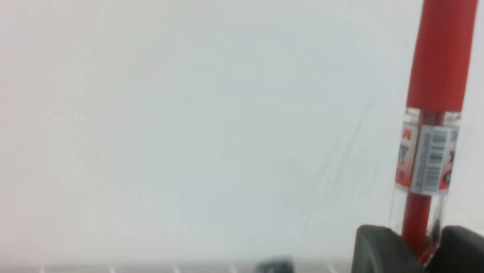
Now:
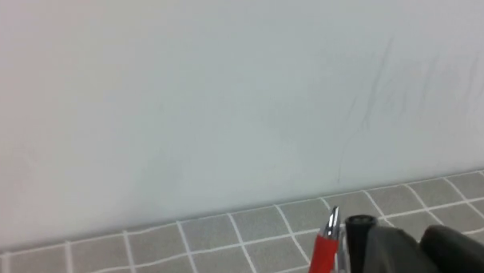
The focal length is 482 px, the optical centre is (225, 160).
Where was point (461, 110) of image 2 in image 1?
hidden
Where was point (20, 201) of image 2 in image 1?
out of view
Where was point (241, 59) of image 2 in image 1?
[218, 78]
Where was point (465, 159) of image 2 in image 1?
hidden
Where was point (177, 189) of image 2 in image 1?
[119, 224]
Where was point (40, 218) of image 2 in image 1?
out of view
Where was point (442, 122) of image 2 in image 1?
hidden
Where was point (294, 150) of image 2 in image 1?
[258, 197]
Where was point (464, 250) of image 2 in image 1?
on the gripper
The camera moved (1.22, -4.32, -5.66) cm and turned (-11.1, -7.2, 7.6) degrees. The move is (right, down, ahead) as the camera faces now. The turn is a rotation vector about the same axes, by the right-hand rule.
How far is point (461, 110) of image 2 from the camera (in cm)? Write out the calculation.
Same point in image 1: hidden, so can't triangulate
Depth by eye ~ 47.3 cm
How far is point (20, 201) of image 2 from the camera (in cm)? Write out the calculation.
Same point in image 1: out of view, so can't triangulate
Depth by eye ~ 39.9 cm
